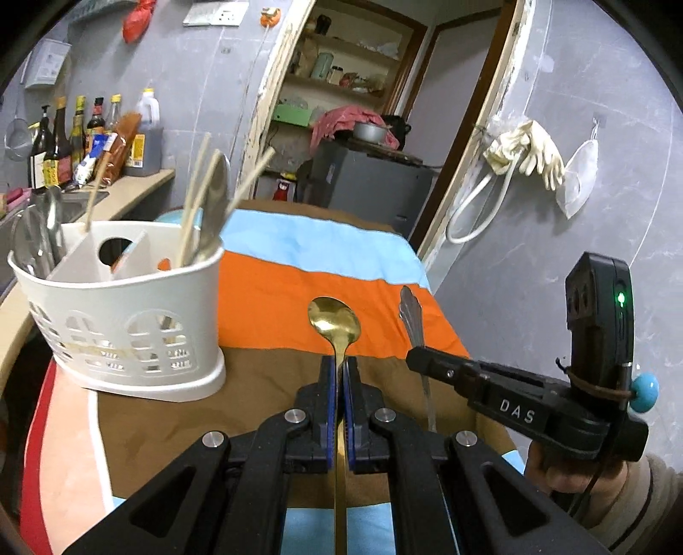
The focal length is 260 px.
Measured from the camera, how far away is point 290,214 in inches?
18.89

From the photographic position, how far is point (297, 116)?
4.867 ft

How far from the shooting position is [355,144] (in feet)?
3.95

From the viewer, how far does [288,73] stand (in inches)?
52.64

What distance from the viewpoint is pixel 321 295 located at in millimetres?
347

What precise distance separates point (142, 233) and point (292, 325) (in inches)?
7.28

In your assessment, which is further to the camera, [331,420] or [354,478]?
[354,478]

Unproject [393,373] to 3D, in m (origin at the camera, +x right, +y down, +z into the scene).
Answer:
(0.061, 0.083, 0.277)

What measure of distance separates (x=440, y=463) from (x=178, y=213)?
19.56 inches

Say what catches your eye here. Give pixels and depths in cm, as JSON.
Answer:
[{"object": "gold spoon", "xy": [335, 327], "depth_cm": 13.0}, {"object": "striped cloth", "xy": [273, 308], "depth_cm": 30.0}, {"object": "white caddy", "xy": [124, 325], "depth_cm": 11.6}]

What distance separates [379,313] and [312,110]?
191.3 cm

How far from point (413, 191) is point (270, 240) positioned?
1.05 metres

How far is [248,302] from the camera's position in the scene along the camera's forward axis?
291mm

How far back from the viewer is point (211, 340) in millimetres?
173

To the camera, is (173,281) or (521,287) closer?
(173,281)

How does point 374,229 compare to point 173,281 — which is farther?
point 374,229

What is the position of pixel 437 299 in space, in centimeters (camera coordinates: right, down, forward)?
(43.7, 0.7, 108.9)

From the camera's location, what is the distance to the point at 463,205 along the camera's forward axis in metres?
0.72
